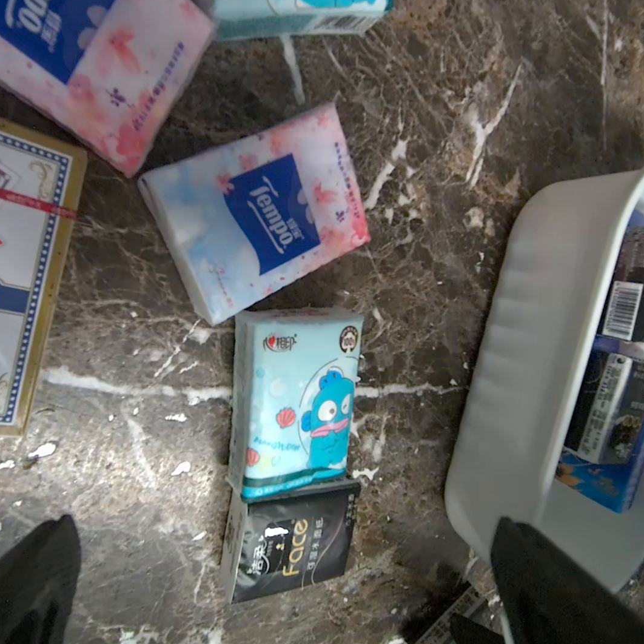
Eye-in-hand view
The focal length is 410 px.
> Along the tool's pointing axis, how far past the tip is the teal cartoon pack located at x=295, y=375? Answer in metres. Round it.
~0.07 metres
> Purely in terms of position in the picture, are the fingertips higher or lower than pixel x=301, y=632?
higher
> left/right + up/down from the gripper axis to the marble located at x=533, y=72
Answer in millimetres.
right by 139 millimetres and up by 97 millimetres
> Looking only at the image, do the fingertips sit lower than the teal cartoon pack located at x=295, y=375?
yes
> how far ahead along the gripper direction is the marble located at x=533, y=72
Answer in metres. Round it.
~0.21 metres
